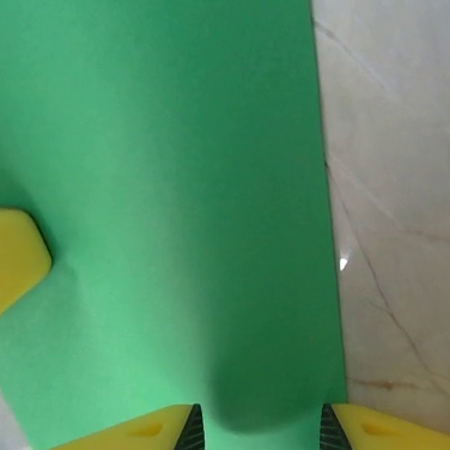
Along the gripper's pointing direction, the green sheet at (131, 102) lies ahead of the fingertips by 2.1 centimeters.
The TCP, moving up or down in the tool frame to center on the green sheet, needs to go 5.9 centimeters up.
To line the gripper up with the green sheet, it needs to move 2.4 centimeters left.
